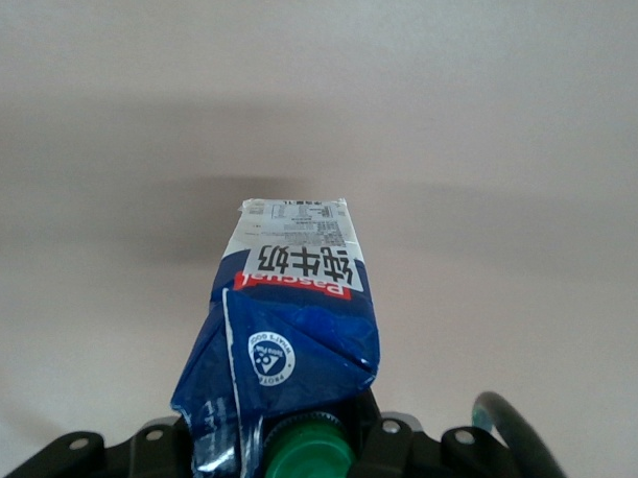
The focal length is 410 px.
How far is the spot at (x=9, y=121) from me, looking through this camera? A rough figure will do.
425 millimeters or so.
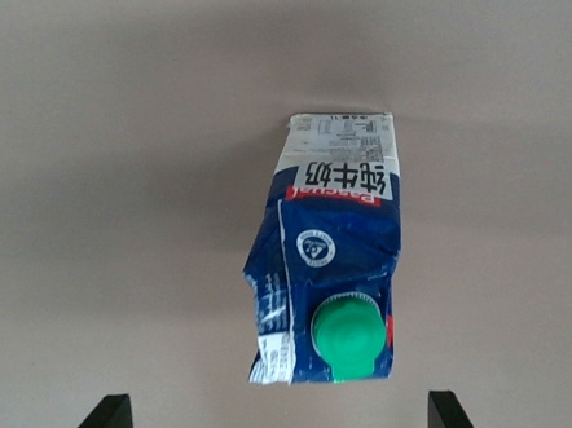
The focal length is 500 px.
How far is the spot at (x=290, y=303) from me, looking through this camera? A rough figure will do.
209 millimeters or so.
